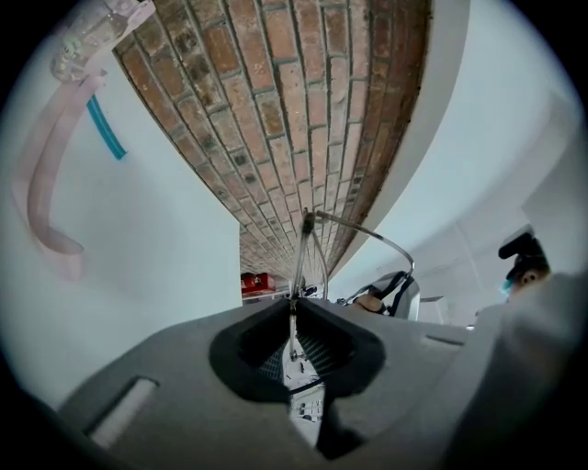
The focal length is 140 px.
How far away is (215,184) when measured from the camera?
1.377 feet

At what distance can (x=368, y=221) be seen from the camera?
0.843 metres

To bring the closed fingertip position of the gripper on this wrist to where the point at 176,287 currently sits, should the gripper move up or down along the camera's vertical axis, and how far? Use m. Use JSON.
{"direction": "down", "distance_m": 0.066}

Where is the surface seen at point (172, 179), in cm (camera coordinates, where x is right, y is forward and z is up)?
(-30.3, 26.6, 13.5)

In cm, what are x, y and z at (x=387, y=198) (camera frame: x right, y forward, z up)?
(44.3, 57.9, 16.7)

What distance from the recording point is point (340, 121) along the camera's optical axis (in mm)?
321

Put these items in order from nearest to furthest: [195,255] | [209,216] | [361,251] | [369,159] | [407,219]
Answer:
1. [195,255]
2. [209,216]
3. [369,159]
4. [407,219]
5. [361,251]

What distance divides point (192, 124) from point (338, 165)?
47.1cm

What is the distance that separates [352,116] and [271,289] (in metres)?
1.649

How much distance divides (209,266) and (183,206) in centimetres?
18.8

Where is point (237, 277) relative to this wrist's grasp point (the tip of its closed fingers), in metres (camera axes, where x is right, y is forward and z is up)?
(-0.234, 0.405, -0.122)

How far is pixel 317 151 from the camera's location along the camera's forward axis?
402mm

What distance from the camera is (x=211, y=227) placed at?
417 mm

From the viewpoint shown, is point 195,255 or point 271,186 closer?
point 195,255

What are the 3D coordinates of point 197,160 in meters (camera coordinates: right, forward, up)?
(-0.277, 0.325, 0.213)

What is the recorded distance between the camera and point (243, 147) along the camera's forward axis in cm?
33.7

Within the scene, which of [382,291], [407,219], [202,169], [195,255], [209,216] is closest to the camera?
[382,291]

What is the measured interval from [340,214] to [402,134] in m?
0.518

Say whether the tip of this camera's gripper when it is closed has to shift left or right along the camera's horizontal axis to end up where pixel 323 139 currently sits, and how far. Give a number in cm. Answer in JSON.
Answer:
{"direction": "right", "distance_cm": 8.1}

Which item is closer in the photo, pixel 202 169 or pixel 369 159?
pixel 202 169

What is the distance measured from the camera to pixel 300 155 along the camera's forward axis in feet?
1.323

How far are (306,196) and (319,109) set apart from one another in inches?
13.64

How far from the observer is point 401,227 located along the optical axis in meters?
0.777

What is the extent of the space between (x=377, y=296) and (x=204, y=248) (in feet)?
1.396

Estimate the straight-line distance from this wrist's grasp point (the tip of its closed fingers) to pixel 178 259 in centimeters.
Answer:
31.6

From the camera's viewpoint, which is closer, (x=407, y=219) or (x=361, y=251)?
(x=407, y=219)

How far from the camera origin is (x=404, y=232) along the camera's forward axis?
2.914 ft
